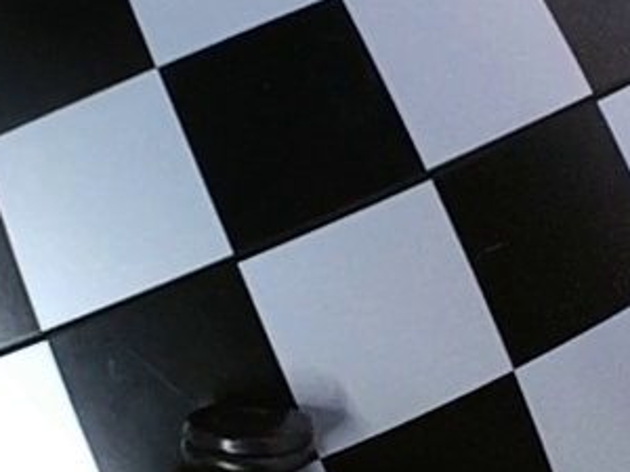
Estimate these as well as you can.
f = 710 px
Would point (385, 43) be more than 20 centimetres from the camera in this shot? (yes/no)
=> no
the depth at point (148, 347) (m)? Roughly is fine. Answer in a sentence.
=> The camera sees point (148, 347) at a depth of 0.10 metres.
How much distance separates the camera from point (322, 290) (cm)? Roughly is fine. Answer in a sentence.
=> Point (322, 290) has a depth from the camera of 10 centimetres.
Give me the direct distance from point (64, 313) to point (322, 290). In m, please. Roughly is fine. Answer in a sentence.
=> The 3D distance between point (64, 313) and point (322, 290) comes to 0.04 metres.
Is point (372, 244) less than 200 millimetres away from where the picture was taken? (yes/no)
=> yes
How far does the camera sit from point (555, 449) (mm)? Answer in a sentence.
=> Point (555, 449) sits 103 millimetres from the camera.
